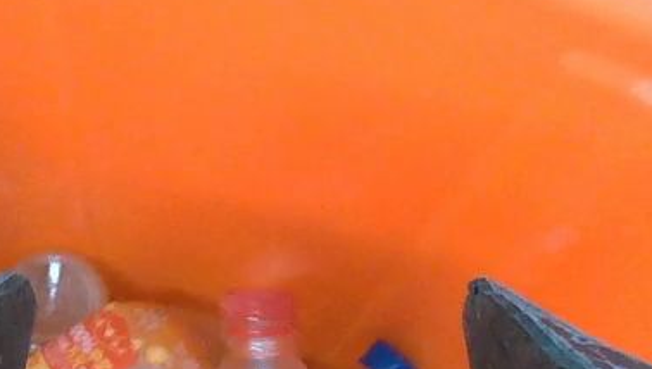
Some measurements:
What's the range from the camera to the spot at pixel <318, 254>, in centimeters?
About 36.7 cm.
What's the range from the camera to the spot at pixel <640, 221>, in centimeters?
About 25.1 cm.
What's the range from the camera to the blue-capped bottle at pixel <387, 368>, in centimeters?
About 41.6 cm.
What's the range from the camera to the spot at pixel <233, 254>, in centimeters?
About 38.2 cm.
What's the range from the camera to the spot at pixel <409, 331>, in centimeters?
About 40.0 cm.
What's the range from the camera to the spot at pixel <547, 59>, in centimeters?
About 24.3 cm.
